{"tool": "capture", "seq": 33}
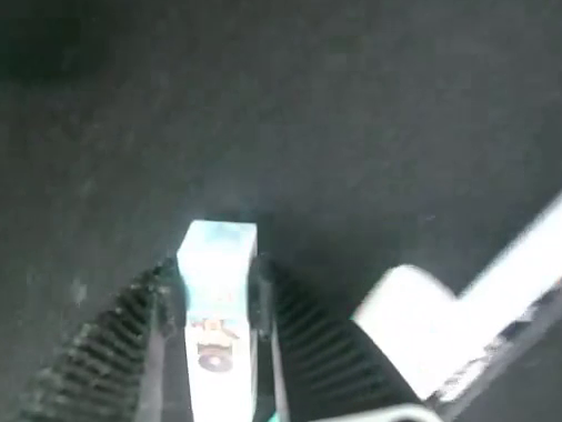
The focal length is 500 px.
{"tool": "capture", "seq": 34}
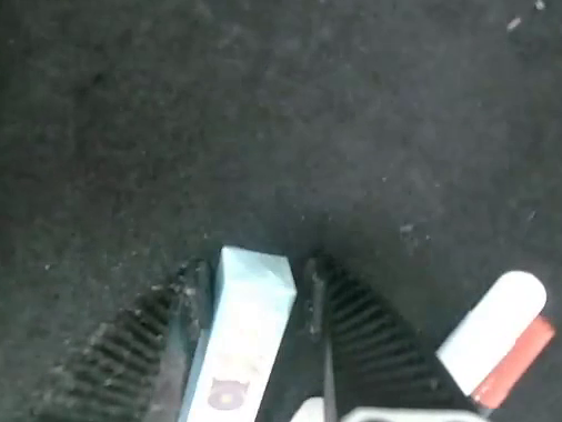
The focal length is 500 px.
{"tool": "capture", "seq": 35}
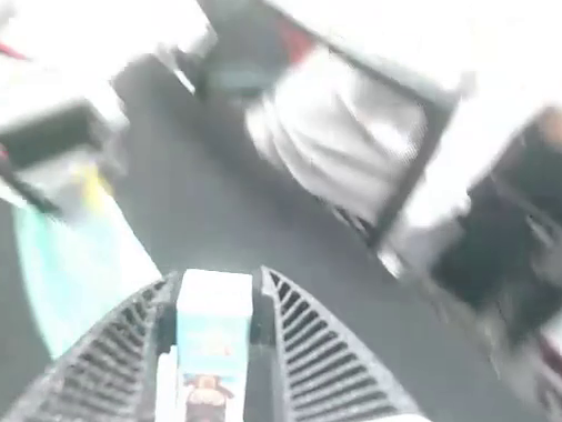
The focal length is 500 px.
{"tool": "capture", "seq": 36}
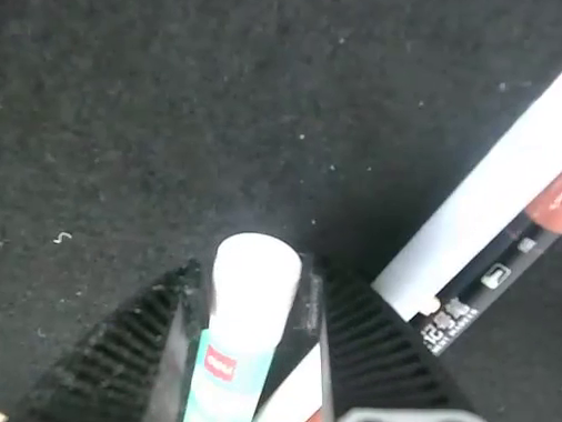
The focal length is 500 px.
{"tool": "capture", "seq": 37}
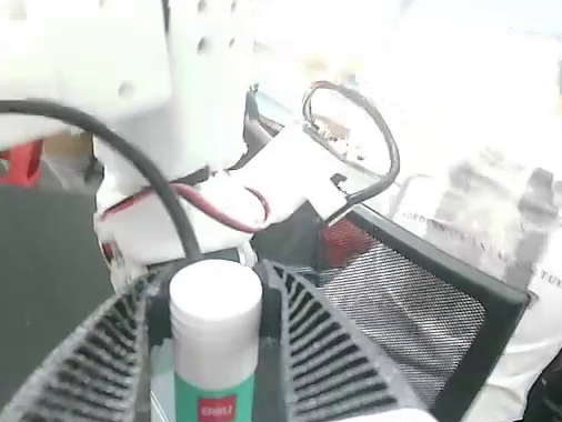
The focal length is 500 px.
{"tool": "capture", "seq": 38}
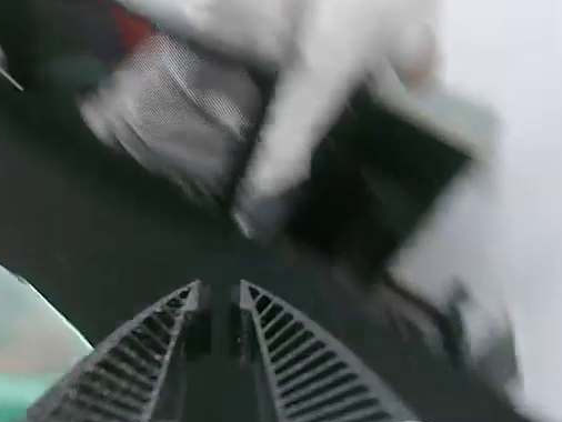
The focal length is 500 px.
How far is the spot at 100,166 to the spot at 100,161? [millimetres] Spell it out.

eight millimetres

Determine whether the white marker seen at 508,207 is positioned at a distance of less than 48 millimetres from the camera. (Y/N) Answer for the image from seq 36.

N

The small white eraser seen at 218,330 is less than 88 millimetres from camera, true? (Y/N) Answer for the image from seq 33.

N

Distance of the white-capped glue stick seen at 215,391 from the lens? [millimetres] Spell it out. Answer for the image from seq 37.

one hundred twenty-nine millimetres

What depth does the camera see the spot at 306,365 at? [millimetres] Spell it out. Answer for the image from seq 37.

ninety-eight millimetres

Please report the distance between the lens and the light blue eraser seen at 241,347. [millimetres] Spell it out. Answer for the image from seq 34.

one hundred fifteen millimetres

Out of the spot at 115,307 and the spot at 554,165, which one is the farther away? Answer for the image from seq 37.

the spot at 554,165

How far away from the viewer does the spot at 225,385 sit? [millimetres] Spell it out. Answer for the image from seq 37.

one hundred twenty-nine millimetres

